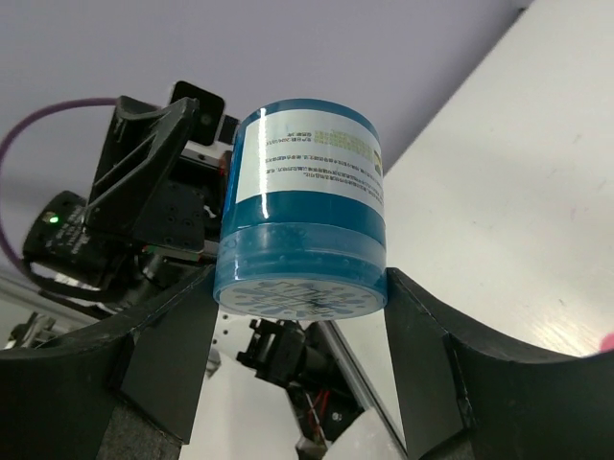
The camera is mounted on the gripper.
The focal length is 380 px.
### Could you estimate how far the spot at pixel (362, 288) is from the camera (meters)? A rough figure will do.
0.12 m

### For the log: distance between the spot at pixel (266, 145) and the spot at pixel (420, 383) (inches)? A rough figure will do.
4 in

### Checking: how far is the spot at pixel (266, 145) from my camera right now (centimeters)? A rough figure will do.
13 cm

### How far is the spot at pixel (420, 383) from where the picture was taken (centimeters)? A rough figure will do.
9 cm

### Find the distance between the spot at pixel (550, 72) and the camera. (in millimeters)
590 mm

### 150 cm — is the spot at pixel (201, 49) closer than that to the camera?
yes

